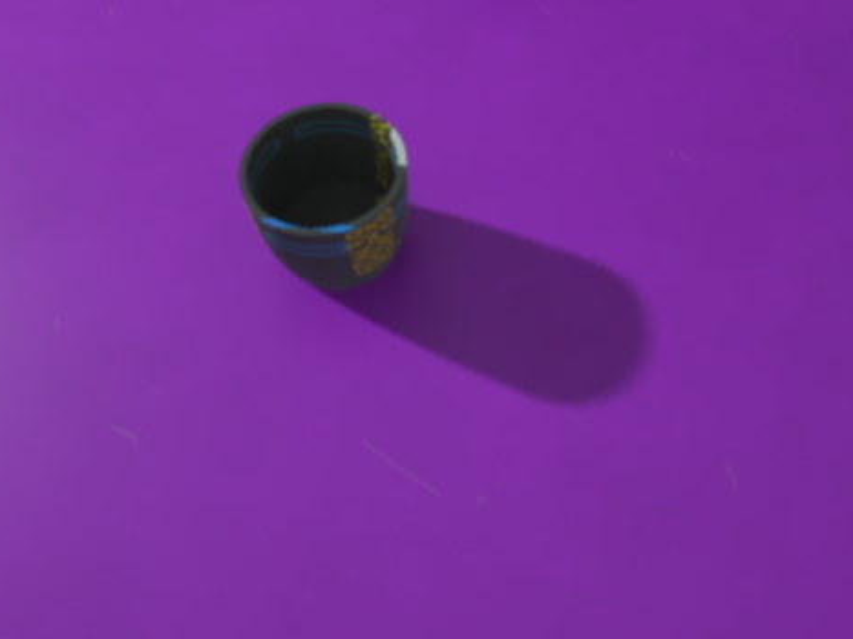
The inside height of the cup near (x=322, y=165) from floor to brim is 3.5 cm.
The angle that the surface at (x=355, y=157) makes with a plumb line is 8°.
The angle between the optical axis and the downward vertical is 28°.
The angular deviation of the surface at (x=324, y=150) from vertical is 6°.
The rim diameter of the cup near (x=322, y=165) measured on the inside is 4.7 cm.
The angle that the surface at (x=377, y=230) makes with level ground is 89°.
